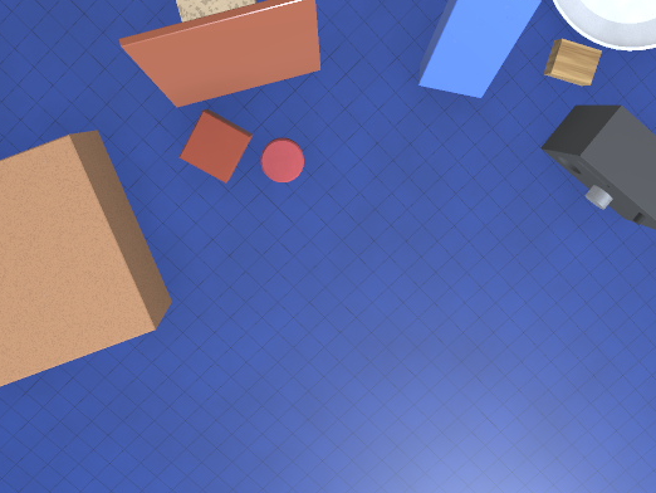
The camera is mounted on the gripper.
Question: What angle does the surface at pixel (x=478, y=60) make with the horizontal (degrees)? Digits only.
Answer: 57

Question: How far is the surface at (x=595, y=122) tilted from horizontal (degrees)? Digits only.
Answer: 90

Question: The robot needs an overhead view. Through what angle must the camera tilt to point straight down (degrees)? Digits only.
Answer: 12

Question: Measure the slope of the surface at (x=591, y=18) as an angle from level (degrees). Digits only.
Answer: 22

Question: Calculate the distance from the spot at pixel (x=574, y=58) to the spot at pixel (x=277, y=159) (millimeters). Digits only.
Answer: 232

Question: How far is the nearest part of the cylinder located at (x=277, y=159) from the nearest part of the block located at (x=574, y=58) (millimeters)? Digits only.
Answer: 193

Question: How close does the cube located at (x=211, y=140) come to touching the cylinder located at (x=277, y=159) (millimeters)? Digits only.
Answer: 12

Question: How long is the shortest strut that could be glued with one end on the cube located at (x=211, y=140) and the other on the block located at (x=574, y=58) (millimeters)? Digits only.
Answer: 225

